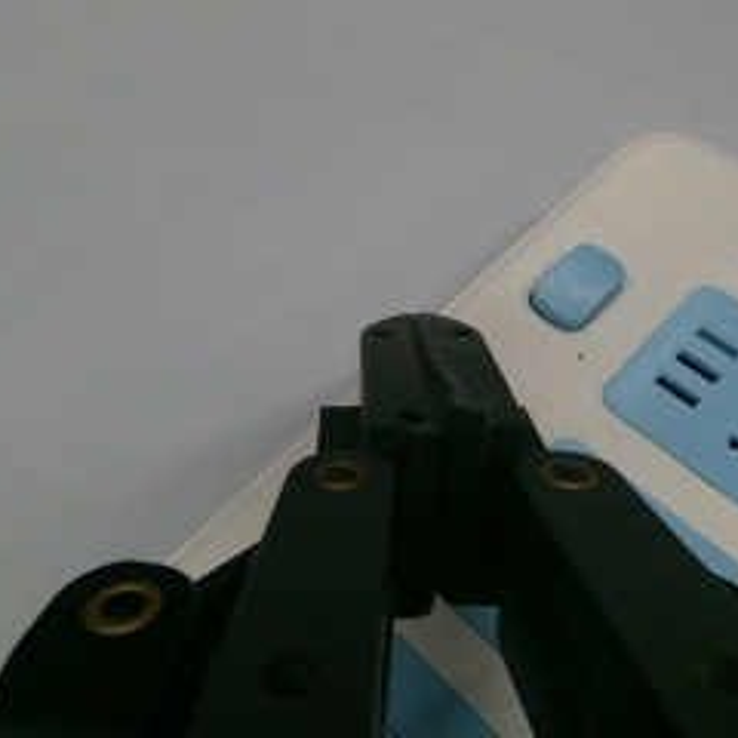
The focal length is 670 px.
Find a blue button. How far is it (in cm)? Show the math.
Location: (579, 284)
Endpoints: (555, 265), (599, 308)
Span in pixels = √((599 - 555)² + (308 - 265)²) = 62 px
True span ≈ 1.1 cm
Distance from the camera = focal length × true span / span in pixels = 670 × 1.1 / 62 = 11.9 cm
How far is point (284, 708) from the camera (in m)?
0.047
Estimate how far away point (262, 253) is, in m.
0.170
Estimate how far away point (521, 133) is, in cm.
18.4
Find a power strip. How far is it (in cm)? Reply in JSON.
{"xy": [724, 333], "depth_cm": 11.6}
